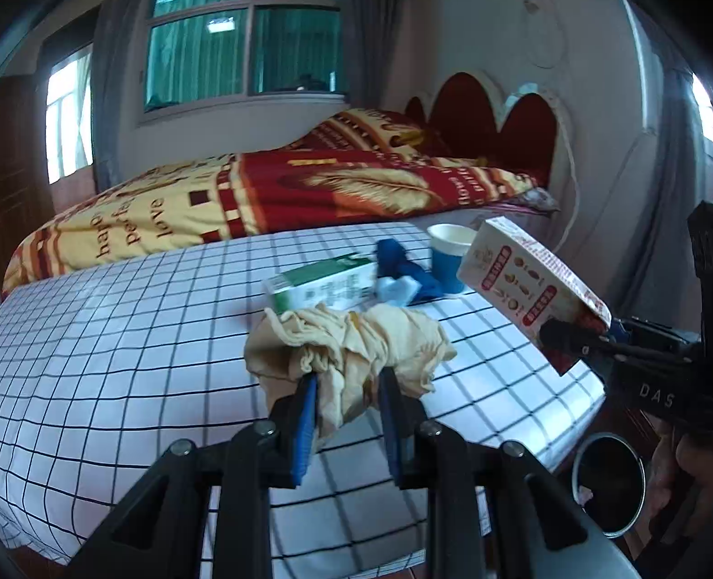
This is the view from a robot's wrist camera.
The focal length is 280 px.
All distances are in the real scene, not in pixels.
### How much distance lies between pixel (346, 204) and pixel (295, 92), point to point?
It comes to 1.67 m.

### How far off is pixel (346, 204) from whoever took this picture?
Looks like 0.59 m.

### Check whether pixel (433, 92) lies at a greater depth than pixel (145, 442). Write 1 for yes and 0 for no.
1

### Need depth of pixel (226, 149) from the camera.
1.60 m.

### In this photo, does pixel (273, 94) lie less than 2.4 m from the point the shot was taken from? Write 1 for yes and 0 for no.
1

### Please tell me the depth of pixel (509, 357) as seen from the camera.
Its depth is about 0.26 m.

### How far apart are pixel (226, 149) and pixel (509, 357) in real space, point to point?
Estimated: 2.01 m.

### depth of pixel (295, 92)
Approximately 1.61 m.

